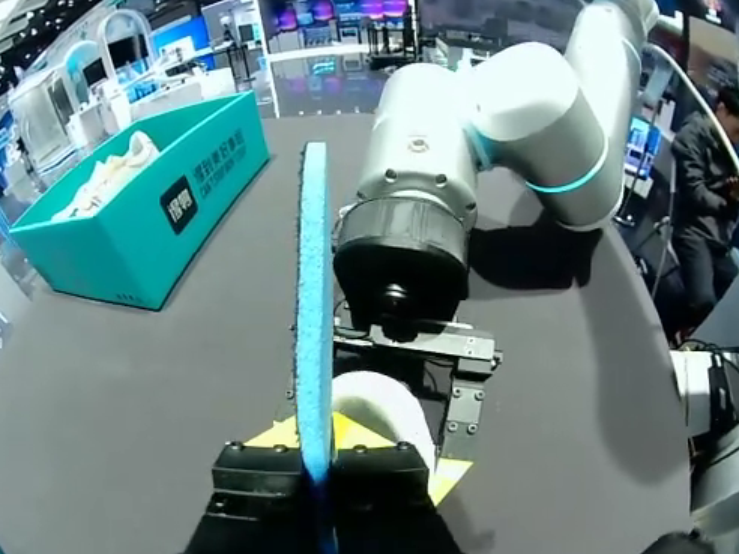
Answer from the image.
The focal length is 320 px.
Q: how far apart the point at <446, 252> and the point at <132, 72>
A: 308.4cm
B: 157.5cm
C: 603.9cm
D: 80.4cm
A: C
Q: Tell me which of the point at <424, 213> and the point at <132, 72> sits nearer to the lens.
A: the point at <424, 213>
B: the point at <132, 72>
A: A
Q: Quick sanity check: the point at <174, 246> more than 20cm out from the camera?
A: No
B: Yes
A: B
Q: Please give distance of the point at <424, 213> from the point at <559, 386>.
A: 41.2cm
B: 21.2cm
A: B
Q: Any idea how far the point at <152, 108> is from the point at <174, 246>?
A: 144.8cm
B: 531.4cm
C: 1018.2cm
D: 277.4cm
A: B
